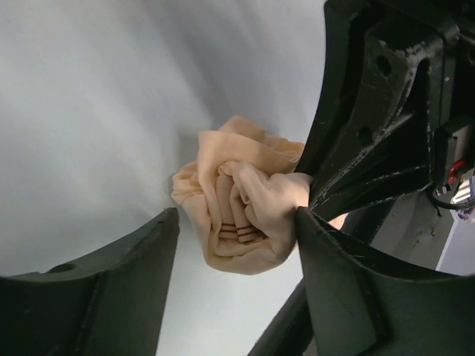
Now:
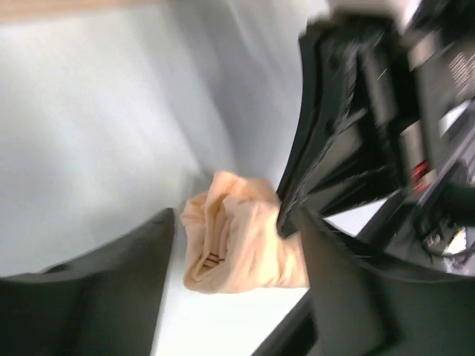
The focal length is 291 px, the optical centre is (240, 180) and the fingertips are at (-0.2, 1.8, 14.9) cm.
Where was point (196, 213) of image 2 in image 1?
[189, 186]
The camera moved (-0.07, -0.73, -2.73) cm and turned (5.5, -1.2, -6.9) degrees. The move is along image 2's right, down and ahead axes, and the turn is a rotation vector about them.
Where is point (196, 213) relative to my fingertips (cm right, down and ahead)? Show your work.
In image 1: (189, 186)
Lens distortion: small
Without the rotation = (189, 186) rotated by (-5.5, 1.2, 6.9) degrees = (193, 208)
Shift in y = 208 - 213 = -5 px, too small to triangulate
Depth: about 18.8 cm
Right of the camera = (x - centre x) * depth / focal length = (196 - 240) * 18.8 / 291 = -2.8 cm
Down from the camera = (y - centre y) * depth / focal length = (213 - 180) * 18.8 / 291 = 2.1 cm
From the fingertips = (right, down, depth) - fingertips = (-2.8, 2.1, 18.8) - (-0.2, 1.8, 14.9) = (-2.6, 0.3, 3.9) cm
Between the fingers? no
